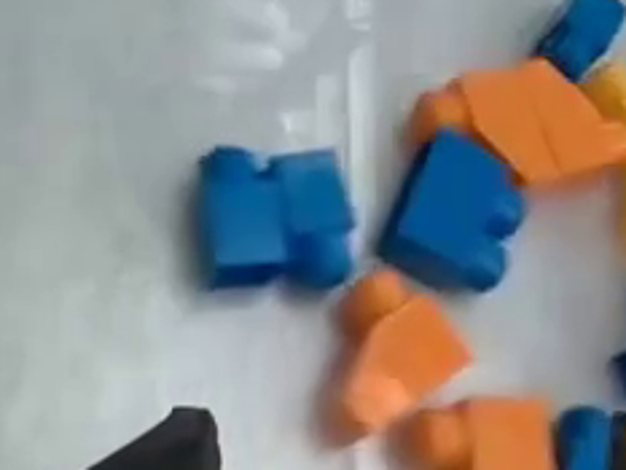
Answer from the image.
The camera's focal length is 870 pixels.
depth from camera for point (x=425, y=468)
approximately 38.0 cm
depth from camera for point (x=175, y=269)
approximately 38.6 cm
depth from camera for point (x=173, y=36)
approximately 43.2 cm
depth from camera for point (x=49, y=103)
approximately 39.8 cm
